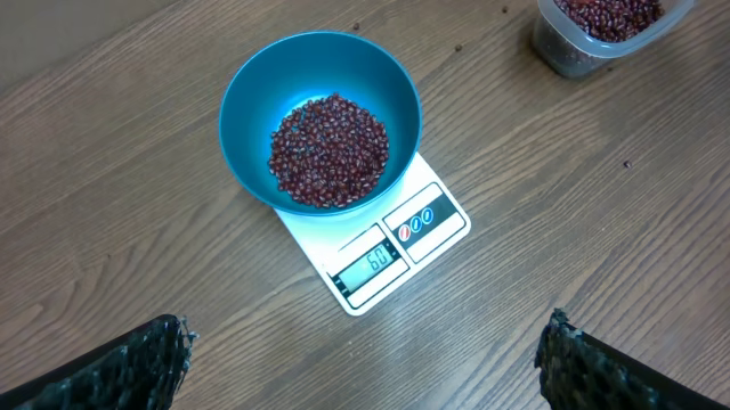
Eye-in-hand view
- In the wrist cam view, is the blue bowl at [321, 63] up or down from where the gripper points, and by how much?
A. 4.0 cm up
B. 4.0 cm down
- A. 4.0 cm up
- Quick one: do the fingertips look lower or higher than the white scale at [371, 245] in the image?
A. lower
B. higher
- A. lower
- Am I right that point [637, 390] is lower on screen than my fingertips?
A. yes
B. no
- A. yes
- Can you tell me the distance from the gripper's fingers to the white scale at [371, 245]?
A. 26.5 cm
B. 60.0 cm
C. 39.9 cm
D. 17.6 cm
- A. 26.5 cm
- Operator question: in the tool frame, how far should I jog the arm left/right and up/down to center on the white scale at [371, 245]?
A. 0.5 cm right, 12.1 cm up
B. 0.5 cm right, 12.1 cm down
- B. 0.5 cm right, 12.1 cm down
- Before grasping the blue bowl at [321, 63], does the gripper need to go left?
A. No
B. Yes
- B. Yes
